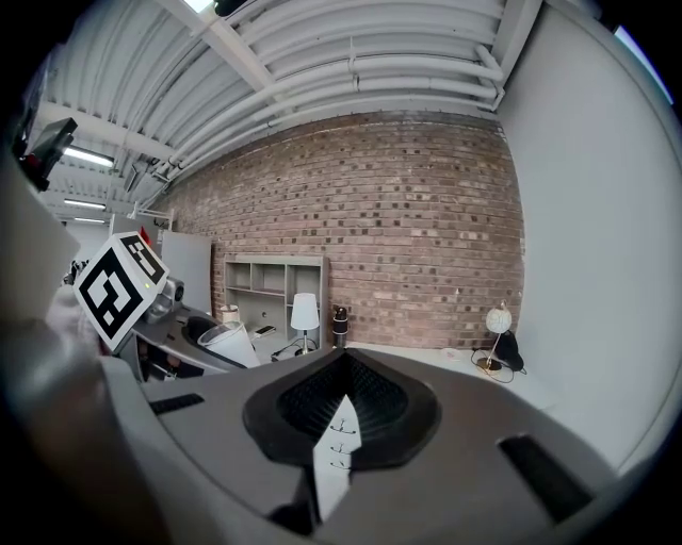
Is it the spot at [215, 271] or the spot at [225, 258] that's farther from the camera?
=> The spot at [215, 271] is more distant.
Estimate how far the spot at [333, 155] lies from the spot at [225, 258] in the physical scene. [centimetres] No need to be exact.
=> The distance is about 118 cm.
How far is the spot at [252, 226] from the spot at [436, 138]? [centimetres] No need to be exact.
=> ~160 cm
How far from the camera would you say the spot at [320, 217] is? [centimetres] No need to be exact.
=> 109 cm.
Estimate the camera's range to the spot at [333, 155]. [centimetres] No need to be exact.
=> It's 105 cm away.
